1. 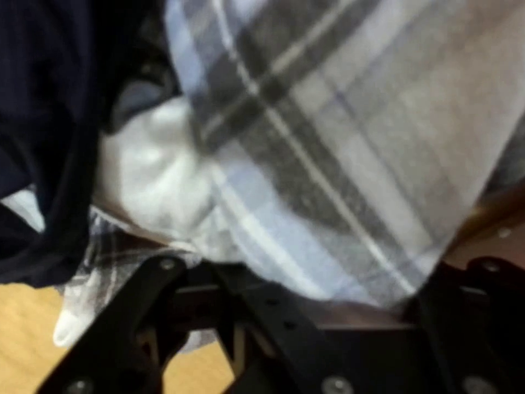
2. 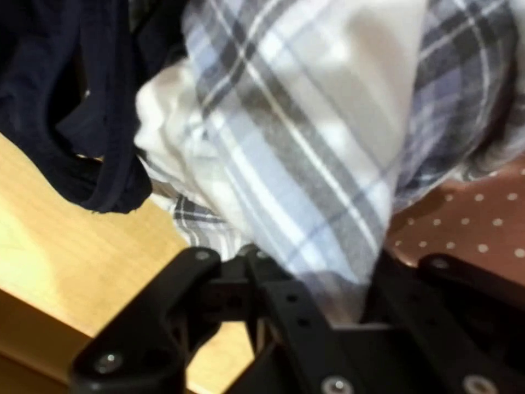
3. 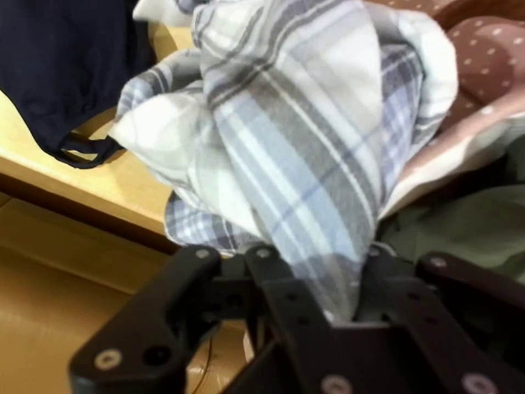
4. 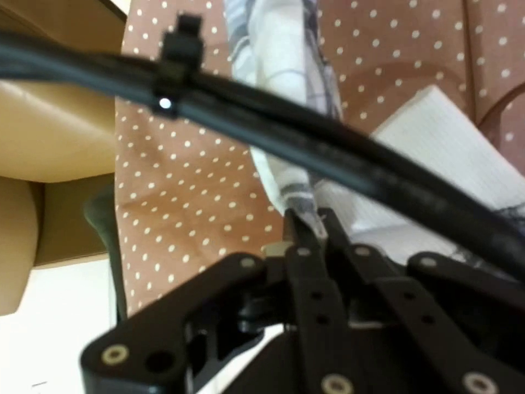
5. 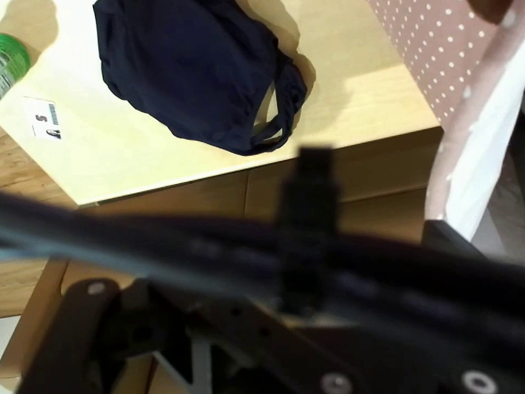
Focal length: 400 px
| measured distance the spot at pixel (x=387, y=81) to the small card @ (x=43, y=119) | 571mm. |
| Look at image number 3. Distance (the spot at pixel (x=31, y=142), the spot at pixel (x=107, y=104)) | 173mm. |
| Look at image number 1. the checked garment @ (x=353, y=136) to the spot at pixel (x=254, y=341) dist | 53mm. |
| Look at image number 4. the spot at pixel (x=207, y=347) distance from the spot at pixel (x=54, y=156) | 1108mm. |
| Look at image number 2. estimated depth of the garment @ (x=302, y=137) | 108mm. |
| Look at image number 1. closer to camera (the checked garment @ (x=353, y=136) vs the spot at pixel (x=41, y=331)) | The checked garment @ (x=353, y=136). |
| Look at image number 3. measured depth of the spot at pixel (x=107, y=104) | 536mm. |
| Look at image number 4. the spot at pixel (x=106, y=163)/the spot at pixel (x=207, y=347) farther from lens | The spot at pixel (x=106, y=163). |
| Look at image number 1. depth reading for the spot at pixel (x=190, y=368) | 221mm. |
